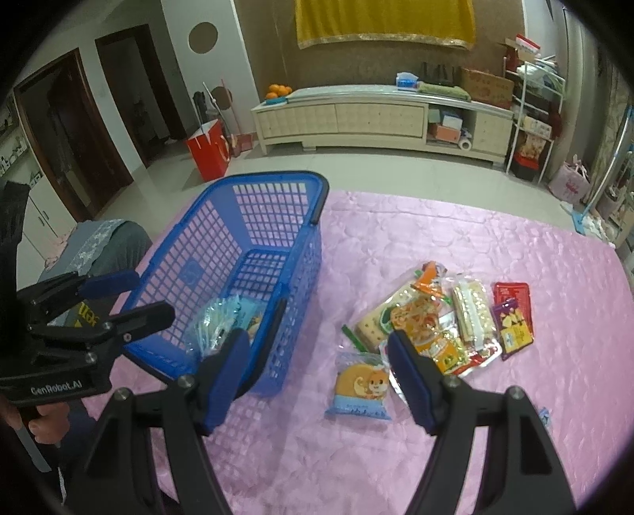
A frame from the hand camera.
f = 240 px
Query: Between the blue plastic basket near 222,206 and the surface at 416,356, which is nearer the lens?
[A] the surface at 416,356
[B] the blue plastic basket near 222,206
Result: [A]
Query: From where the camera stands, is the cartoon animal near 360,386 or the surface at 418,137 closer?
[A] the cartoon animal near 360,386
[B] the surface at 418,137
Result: [A]
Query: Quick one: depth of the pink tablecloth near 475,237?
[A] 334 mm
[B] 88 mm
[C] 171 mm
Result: [A]
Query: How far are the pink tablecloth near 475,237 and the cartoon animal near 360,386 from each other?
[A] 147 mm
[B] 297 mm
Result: [B]
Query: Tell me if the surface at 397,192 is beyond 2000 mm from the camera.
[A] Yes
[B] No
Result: [B]
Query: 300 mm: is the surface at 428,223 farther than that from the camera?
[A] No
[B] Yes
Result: [B]
